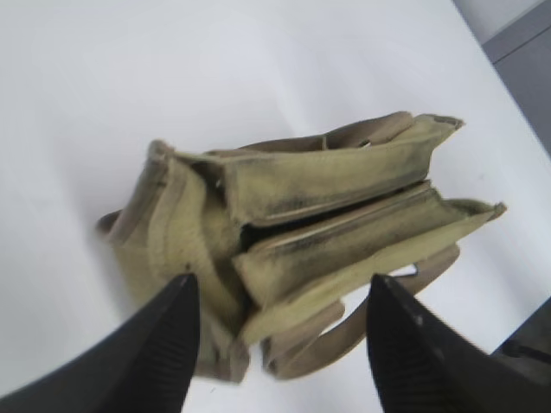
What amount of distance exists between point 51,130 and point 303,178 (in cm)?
25.8

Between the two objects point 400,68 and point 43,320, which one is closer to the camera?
point 43,320

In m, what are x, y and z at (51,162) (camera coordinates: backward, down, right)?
(-0.367, -0.038, -0.192)

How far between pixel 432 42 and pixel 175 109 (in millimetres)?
430

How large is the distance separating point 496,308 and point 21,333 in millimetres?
519

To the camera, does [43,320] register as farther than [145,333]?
Yes

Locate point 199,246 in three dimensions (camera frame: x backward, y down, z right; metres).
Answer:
(-0.221, 0.021, -0.039)

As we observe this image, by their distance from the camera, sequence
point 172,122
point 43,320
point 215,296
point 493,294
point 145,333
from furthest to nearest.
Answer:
1. point 493,294
2. point 172,122
3. point 43,320
4. point 215,296
5. point 145,333

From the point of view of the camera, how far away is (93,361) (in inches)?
3.00

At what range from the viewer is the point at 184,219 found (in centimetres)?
21.5

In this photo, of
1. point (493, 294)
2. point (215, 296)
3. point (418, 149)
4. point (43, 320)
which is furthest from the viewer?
point (493, 294)

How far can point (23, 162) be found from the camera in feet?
1.17

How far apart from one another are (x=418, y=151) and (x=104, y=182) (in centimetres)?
26.7

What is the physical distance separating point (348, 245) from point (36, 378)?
25.6 centimetres

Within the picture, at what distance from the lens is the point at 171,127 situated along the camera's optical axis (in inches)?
16.61

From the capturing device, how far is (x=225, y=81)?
1.521 feet

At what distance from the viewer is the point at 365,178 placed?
0.849ft

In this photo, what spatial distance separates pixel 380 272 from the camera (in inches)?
10.01

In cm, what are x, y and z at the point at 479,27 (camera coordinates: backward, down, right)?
(-72.4, -30.7, 34.8)

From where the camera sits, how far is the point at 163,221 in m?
0.21

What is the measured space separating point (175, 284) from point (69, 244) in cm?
28.9

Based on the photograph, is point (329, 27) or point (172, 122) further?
point (329, 27)

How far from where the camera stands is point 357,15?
58.5cm
